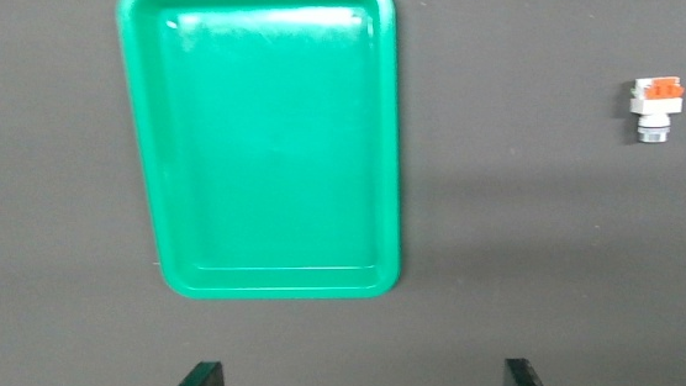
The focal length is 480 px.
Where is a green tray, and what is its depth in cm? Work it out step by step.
Pixel: (262, 75)
Endpoints: (138, 139), (396, 134)
Size in the image = √((396 - 138)² + (139 - 134)²) = 258 px
Real size ≈ 26.5 cm
Depth = focal length × real size / size in the image = 480 × 26.5 / 258 = 49.3 cm
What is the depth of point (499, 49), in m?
0.483
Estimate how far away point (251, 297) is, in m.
0.540
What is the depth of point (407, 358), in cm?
59.0
